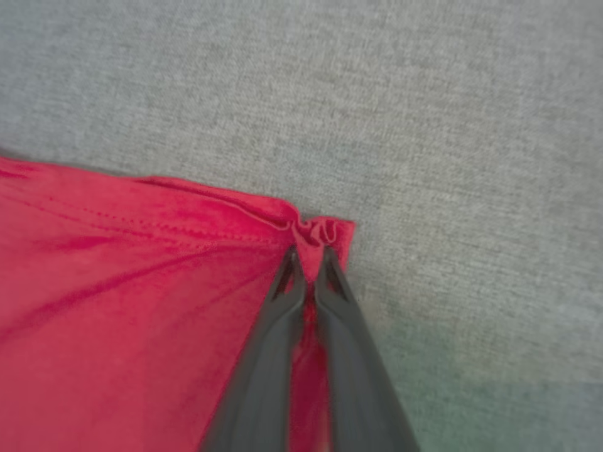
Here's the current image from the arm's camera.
* **measured depth of pixel [558, 61]:** 0.093 m
* **measured depth of pixel [464, 64]:** 0.097 m
* **measured depth of pixel [556, 410]:** 0.090 m
